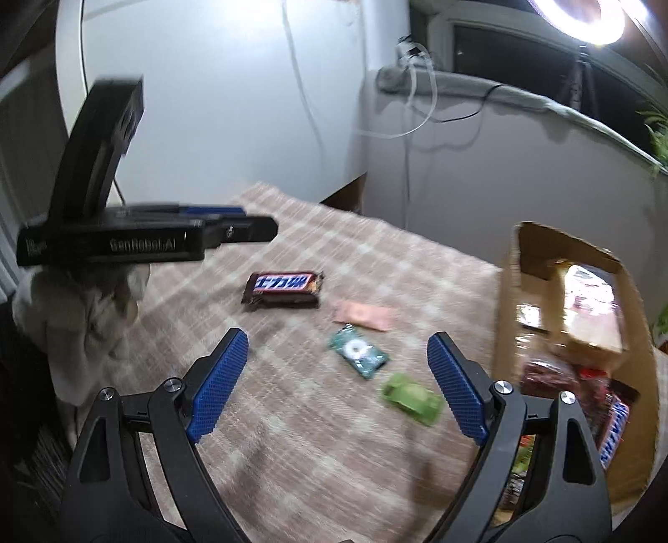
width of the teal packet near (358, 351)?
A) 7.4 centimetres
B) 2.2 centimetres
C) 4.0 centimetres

B)

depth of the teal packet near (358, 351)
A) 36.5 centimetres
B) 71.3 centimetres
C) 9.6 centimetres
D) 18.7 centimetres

D)

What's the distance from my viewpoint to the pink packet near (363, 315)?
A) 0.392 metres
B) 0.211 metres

B)

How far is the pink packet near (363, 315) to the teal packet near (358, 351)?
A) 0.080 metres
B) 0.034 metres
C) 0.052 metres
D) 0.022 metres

B)

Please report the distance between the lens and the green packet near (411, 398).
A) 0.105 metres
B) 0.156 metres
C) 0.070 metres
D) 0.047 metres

B)

